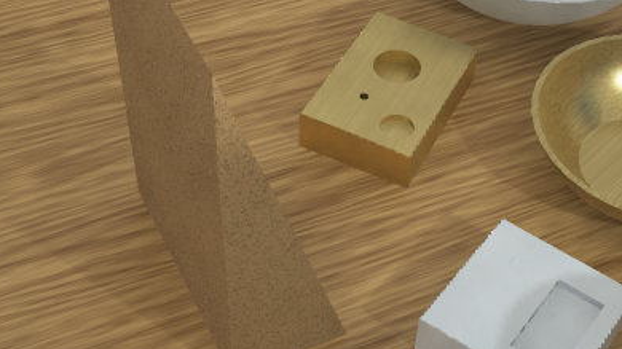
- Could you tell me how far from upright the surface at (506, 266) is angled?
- about 90 degrees
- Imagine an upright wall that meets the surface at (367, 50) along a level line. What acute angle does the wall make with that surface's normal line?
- about 1 degree
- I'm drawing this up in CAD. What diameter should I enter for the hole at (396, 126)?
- about 1.7 centimetres
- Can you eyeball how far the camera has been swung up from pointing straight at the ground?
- about 42 degrees
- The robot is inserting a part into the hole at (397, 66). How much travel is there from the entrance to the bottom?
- about 0.8 centimetres
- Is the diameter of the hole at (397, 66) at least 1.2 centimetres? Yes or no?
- yes
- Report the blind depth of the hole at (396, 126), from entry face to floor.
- about 0.3 centimetres
